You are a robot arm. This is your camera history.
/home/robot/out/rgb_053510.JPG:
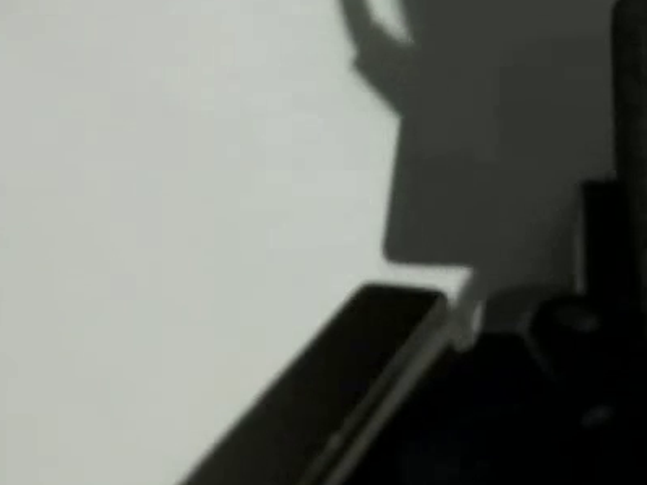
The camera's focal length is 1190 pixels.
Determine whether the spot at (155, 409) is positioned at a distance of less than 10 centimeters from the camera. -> No
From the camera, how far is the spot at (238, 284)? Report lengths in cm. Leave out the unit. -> 23.2
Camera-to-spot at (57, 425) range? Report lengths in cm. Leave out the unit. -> 22.4
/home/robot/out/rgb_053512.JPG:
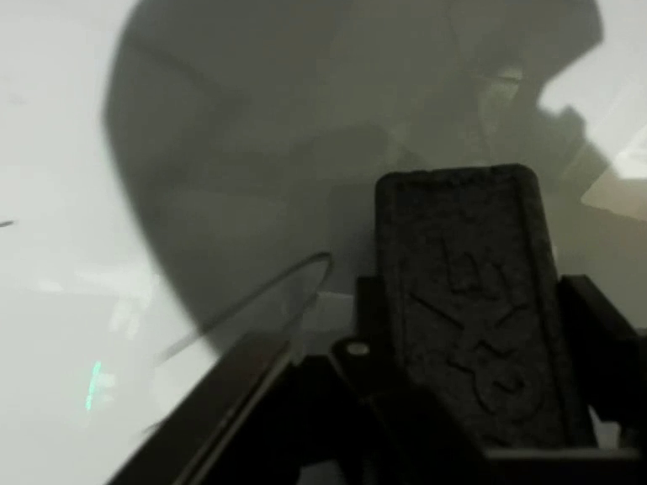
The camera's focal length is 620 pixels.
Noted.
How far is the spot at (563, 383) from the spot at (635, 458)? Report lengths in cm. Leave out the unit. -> 4.0
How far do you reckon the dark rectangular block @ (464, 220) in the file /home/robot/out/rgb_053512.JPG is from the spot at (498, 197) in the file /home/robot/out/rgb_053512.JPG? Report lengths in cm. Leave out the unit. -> 1.3
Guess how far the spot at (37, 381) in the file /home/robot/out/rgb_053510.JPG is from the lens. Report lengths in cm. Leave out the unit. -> 22.9
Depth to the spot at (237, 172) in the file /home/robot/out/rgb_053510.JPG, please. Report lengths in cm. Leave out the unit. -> 24.6
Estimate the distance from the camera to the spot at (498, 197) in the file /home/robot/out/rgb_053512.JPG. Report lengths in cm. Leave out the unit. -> 16.3
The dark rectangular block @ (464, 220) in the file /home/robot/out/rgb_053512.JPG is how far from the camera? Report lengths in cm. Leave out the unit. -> 15.9
